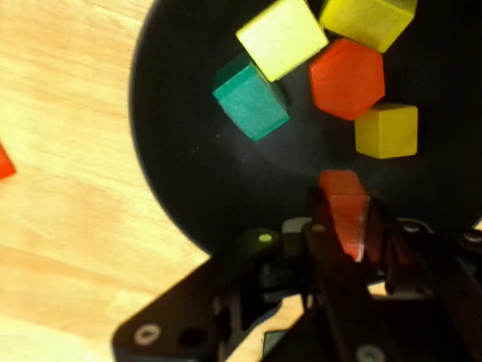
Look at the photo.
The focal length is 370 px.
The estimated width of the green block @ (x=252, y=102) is 33 mm.
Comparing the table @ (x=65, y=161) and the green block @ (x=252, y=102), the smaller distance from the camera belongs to the green block.
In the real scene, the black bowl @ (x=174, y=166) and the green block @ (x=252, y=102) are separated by 51 mm, point to point.
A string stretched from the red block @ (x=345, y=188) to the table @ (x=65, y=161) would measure 186 mm.
